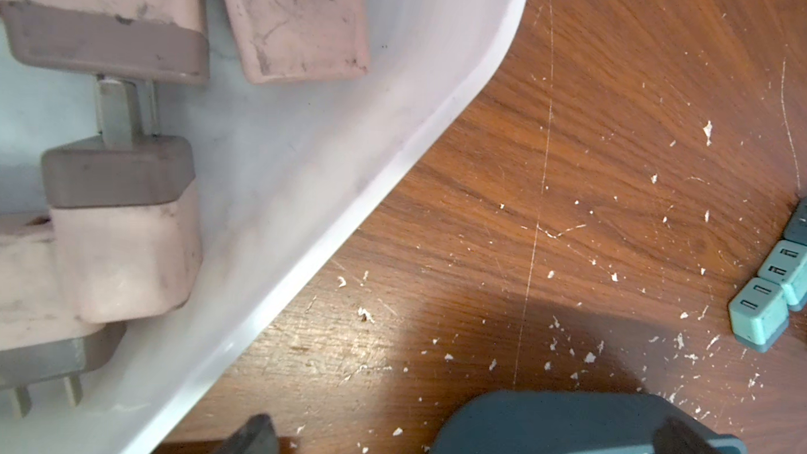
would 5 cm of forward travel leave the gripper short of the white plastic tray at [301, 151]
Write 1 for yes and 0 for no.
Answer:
1
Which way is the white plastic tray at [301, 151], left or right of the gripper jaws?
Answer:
Left
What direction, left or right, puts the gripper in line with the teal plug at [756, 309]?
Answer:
Right
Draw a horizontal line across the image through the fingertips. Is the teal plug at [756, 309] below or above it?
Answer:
Above
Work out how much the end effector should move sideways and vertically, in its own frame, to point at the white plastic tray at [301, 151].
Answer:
Left by 6.2 cm; up by 3.4 cm
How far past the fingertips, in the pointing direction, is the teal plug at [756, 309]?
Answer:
18.3 cm
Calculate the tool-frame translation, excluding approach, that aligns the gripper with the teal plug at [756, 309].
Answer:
Right by 24.6 cm; down by 13.6 cm
